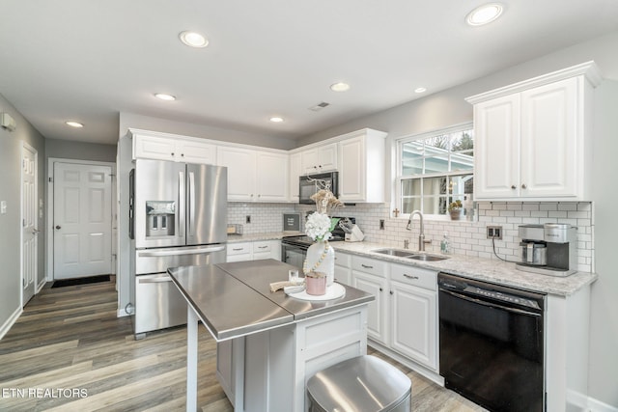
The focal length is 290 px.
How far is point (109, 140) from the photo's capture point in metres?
5.25

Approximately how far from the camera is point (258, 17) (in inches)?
70.1

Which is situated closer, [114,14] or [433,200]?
[114,14]

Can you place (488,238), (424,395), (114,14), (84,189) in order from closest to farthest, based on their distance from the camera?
1. (114,14)
2. (424,395)
3. (488,238)
4. (84,189)

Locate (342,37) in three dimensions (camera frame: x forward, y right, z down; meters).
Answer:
(1.99, 0.23, -1.16)

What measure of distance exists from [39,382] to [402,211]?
11.8 feet

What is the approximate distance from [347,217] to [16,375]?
11.5ft

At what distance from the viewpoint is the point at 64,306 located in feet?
12.8

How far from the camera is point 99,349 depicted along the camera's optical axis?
275cm

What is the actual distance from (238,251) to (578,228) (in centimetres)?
328

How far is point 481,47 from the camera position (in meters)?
2.09

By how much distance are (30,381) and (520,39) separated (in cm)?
441

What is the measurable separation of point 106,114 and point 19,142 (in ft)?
3.59

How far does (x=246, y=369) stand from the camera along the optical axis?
5.64 feet

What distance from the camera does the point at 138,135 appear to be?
327 cm

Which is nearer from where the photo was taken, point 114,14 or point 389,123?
point 114,14

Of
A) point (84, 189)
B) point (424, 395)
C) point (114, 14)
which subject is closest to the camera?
point (114, 14)

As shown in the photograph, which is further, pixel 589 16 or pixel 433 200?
pixel 433 200

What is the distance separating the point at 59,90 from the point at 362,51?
2.97 m

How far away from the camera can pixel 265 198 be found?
14.2 feet

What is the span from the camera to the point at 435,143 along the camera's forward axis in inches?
122

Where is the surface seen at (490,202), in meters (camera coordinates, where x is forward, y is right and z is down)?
(2.50, 1.56, -0.03)

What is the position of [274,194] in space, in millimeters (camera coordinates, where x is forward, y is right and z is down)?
(4410, -521, -176)
